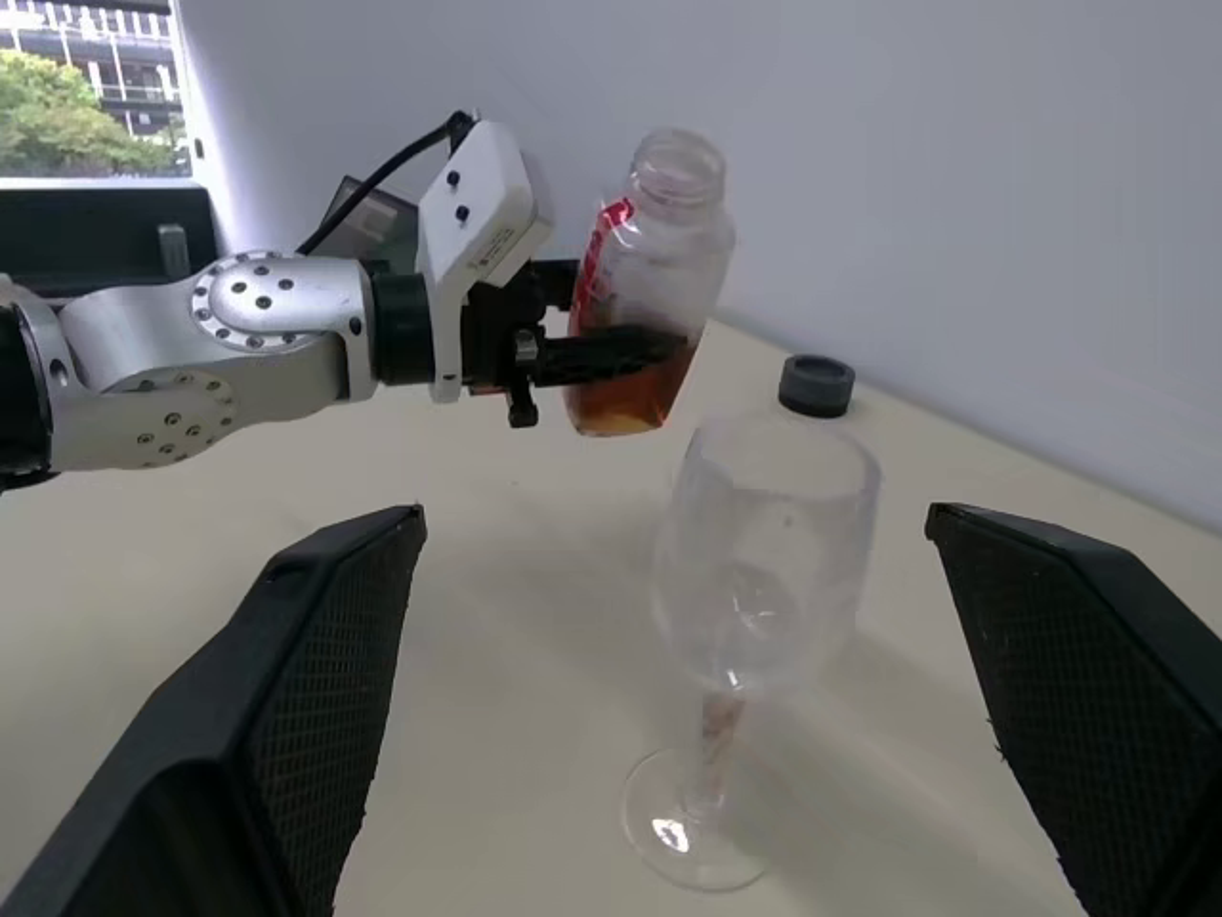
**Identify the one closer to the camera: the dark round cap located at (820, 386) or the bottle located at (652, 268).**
the bottle

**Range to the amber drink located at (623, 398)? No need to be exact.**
36cm

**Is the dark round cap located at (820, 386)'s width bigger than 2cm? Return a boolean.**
true

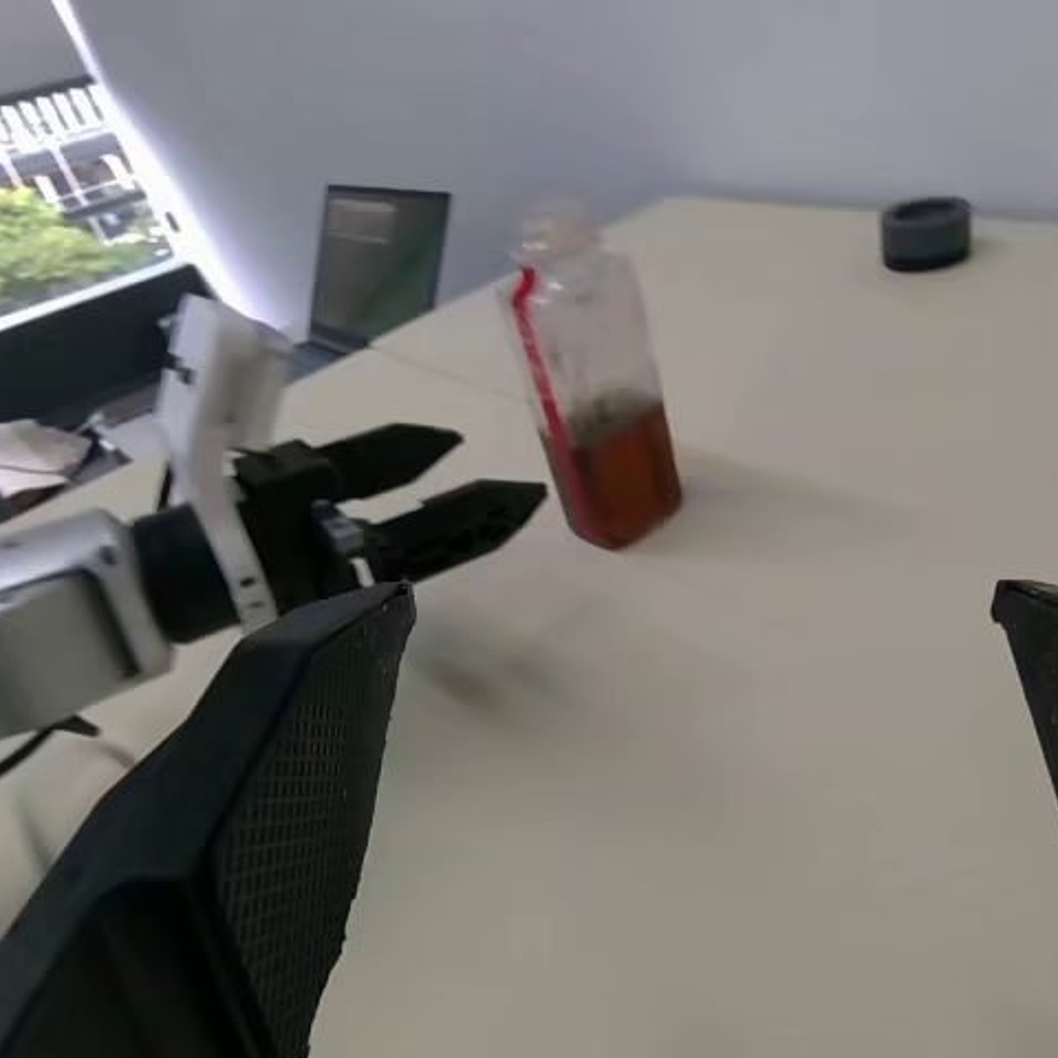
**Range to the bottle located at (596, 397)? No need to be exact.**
37cm

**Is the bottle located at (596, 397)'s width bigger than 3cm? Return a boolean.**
true

